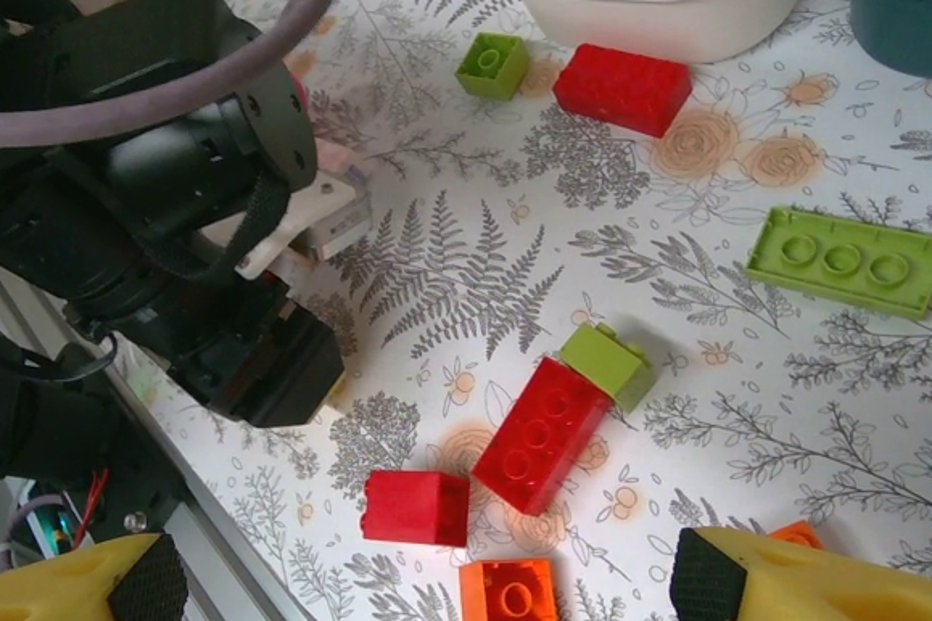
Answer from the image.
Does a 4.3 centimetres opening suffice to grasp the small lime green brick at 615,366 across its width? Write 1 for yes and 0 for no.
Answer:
1
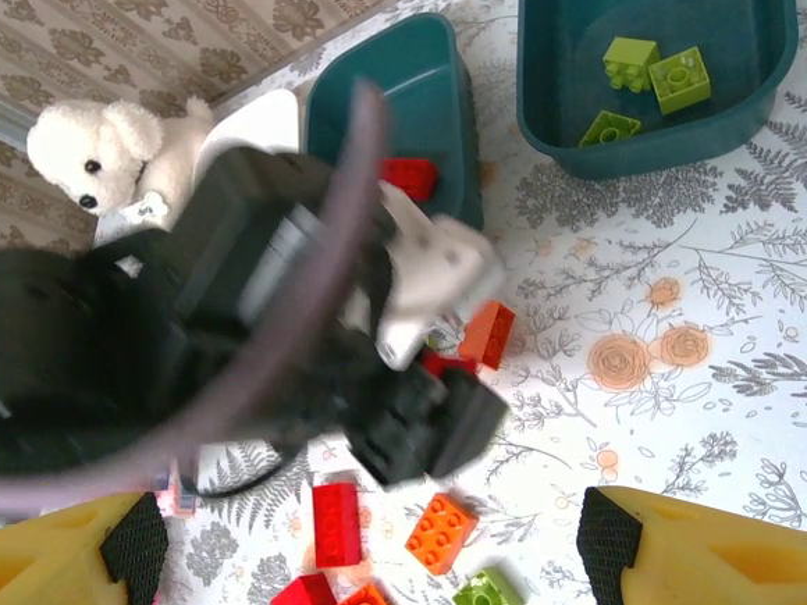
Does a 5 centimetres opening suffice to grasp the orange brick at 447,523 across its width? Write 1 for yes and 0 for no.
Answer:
1
